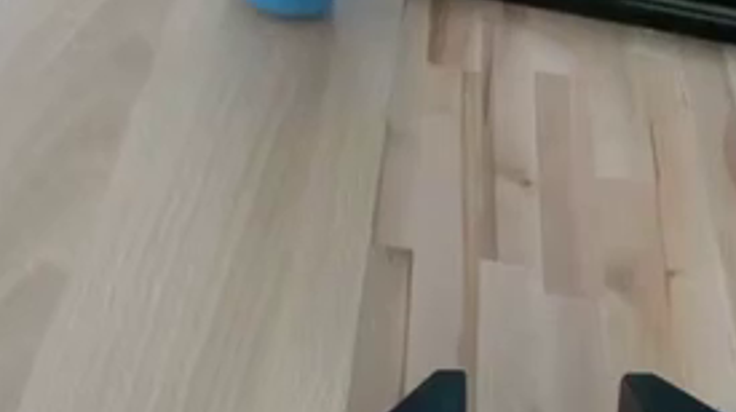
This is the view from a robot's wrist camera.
[request] Estimate depth: the surface at (485, 22). Tell me briefly.
[reply] Estimated at 0.720 m.
[request] Estimate how far the surface at (143, 212) lies from the surface at (702, 263) in the physical scene. Tell me briefly.
[reply] Somewhere around 0.395 m.
[request] Would you say the surface at (218, 161) sits under 0.8 m away from the camera? Yes or no?
[reply] yes
